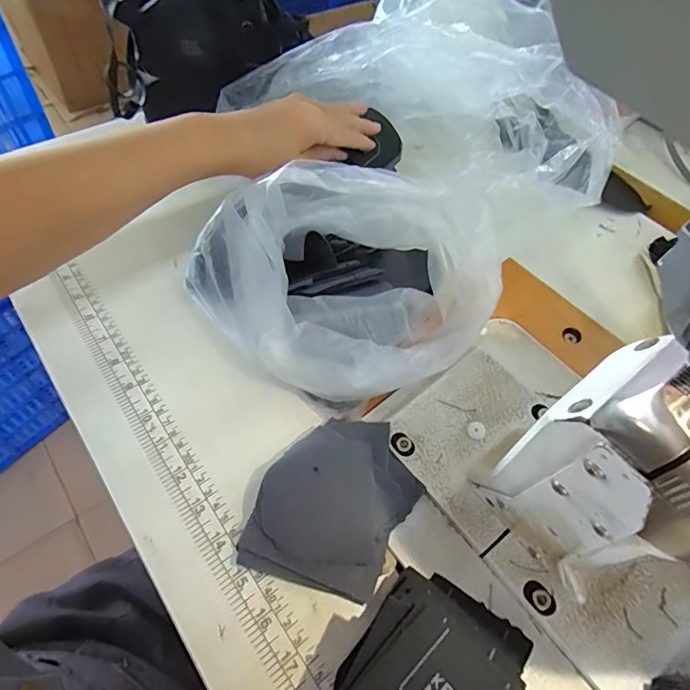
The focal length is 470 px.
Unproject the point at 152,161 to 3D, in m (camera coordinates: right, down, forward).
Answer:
(-0.130, -0.124, 0.317)

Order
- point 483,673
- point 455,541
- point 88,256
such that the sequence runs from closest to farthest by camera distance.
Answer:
1. point 483,673
2. point 455,541
3. point 88,256

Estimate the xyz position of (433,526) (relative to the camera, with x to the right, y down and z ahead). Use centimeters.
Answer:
(5.4, 11.2, 29.0)

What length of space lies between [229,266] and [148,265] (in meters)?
0.125

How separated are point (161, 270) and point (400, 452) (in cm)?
25.5

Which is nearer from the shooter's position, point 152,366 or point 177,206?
point 152,366

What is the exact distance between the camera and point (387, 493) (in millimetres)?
287

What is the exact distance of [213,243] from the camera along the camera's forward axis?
333 millimetres

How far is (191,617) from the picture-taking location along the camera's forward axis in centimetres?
26.1

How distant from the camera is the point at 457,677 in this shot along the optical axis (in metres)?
0.205

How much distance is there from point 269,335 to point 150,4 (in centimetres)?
31.5

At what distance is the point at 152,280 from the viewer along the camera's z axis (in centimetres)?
39.8

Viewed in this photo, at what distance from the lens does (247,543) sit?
27.7 cm

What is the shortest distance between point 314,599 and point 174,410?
155 mm

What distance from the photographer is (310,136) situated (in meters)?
0.367

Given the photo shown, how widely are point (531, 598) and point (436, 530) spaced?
0.199ft

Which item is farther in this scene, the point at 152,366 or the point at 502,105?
the point at 502,105

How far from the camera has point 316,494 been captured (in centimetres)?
28.4

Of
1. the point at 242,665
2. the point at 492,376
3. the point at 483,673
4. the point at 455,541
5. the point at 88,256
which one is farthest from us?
the point at 88,256

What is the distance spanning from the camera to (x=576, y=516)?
199mm

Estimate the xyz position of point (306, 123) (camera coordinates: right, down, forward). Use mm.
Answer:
(-29, -168, 356)

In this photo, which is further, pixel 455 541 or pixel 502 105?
pixel 502 105

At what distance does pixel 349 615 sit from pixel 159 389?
0.196 m
